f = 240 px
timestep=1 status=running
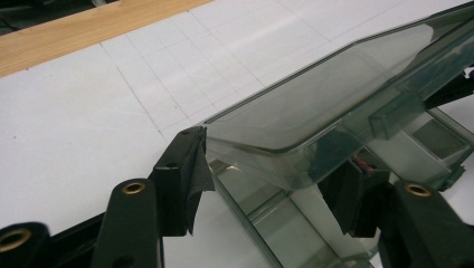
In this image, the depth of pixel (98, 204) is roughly twenty-one centimetres.
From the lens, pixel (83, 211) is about twenty centimetres away.
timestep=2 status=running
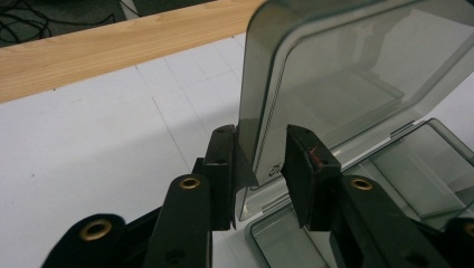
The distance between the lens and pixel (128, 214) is twenty centimetres.
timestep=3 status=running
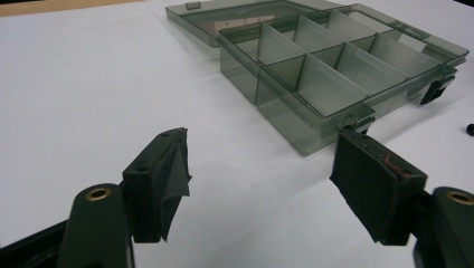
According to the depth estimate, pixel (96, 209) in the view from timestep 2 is twenty centimetres from the camera.
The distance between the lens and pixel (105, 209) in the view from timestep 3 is six centimetres.
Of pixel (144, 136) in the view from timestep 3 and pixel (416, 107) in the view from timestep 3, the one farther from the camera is pixel (416, 107) in the view from timestep 3.
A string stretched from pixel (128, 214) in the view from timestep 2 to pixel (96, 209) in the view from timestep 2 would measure three centimetres.
